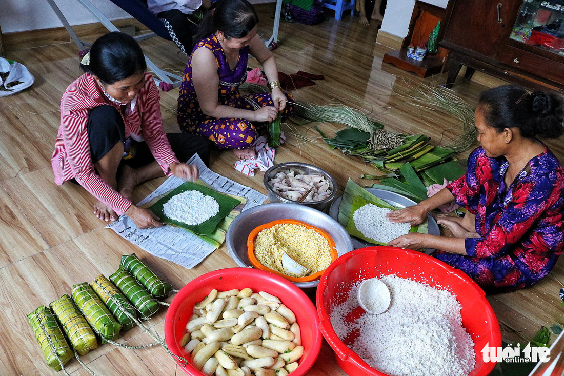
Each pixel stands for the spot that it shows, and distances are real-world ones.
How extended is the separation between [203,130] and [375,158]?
109 centimetres

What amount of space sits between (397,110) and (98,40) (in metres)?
2.43

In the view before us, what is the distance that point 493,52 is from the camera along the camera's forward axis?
3.53m

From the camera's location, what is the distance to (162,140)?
7.04 ft

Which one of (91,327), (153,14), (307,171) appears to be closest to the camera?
(91,327)

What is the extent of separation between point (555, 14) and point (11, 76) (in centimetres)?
419

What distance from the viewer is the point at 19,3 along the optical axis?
3.41 meters

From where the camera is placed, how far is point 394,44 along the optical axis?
15.2 feet

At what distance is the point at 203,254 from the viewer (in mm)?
1854

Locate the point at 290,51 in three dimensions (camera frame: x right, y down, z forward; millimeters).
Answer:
(94, -1438, 4320)

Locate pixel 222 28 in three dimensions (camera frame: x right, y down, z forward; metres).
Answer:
(-0.31, -0.83, 2.14)

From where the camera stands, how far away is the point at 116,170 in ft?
6.64

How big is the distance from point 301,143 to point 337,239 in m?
1.09

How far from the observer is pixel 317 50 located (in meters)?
4.45

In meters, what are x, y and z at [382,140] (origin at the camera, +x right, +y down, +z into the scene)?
(0.66, -0.31, 2.68)

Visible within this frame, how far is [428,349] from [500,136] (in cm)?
82

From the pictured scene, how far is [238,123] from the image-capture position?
2.40 m

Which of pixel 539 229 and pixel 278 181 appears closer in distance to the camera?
pixel 539 229

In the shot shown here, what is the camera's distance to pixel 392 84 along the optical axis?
384cm

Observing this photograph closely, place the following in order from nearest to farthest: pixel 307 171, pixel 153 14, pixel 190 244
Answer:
1. pixel 190 244
2. pixel 307 171
3. pixel 153 14

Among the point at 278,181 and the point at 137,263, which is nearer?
the point at 137,263

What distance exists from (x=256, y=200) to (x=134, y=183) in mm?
648

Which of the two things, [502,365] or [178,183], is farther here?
[178,183]
